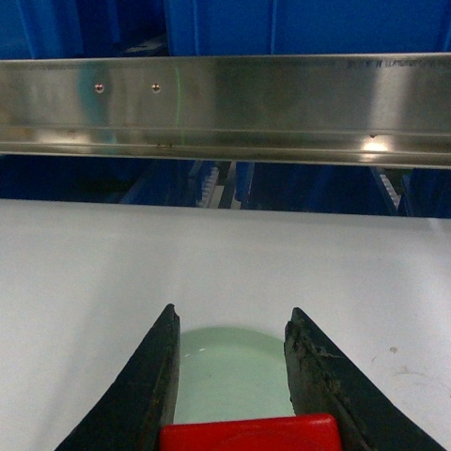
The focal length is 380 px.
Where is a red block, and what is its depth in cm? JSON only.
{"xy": [252, 435], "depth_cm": 6.9}
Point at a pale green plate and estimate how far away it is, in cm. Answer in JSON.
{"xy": [228, 371], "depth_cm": 30.4}
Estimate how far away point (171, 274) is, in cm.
39.3
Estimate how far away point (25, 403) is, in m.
0.302
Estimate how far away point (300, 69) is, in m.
0.324
